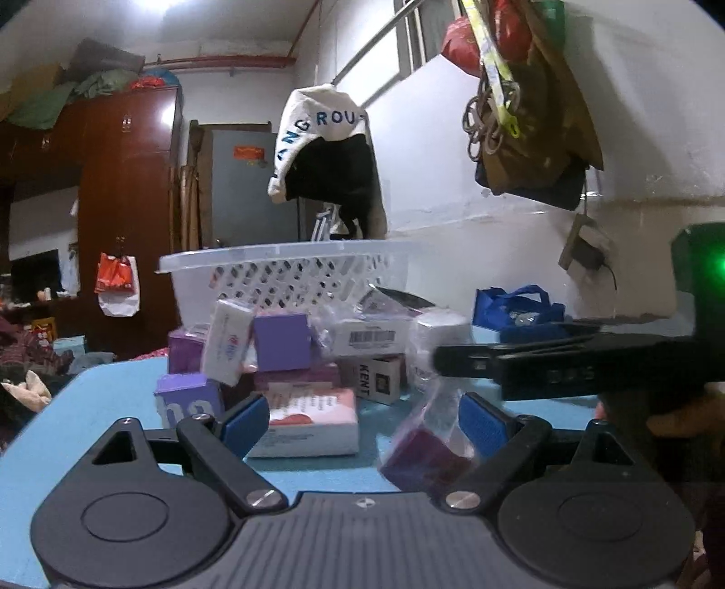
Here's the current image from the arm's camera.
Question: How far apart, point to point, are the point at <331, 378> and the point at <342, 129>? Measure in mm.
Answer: Looks like 1583 millimetres.

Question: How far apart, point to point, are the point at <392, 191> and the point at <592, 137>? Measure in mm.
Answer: Looks like 1022 millimetres.

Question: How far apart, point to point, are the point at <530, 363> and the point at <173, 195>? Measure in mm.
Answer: Looks like 2761 millimetres.

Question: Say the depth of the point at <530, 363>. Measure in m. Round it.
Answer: Maybe 0.14 metres.

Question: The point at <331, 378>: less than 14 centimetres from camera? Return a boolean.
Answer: False

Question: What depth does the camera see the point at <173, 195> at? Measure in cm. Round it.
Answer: About 220 centimetres from the camera.

